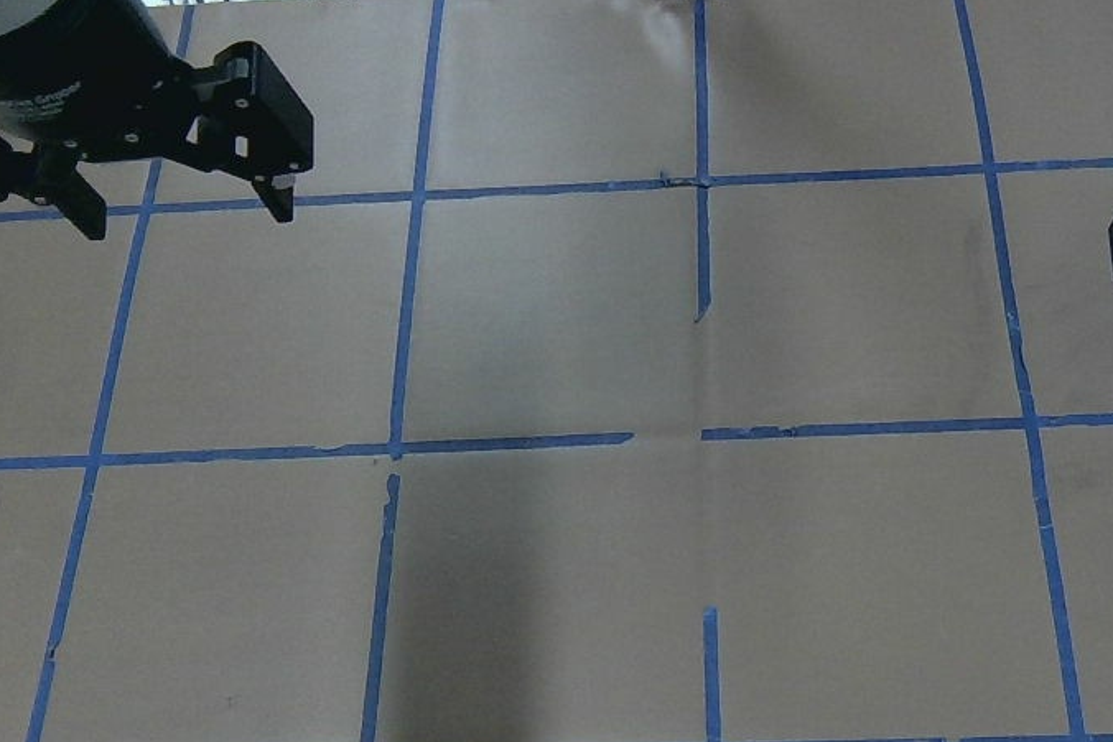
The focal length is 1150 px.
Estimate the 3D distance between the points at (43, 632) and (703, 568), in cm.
48.8
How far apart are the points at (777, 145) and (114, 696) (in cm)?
67.9
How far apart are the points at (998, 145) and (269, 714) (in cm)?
74.0
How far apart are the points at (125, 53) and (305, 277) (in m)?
0.548
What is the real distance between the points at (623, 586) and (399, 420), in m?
0.228
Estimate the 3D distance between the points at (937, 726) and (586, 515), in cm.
29.4
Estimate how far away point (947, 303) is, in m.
0.919
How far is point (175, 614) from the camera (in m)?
0.848
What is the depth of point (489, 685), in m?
0.811
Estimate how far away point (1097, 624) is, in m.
0.805
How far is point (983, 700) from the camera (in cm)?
79.2
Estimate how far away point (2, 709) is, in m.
0.827
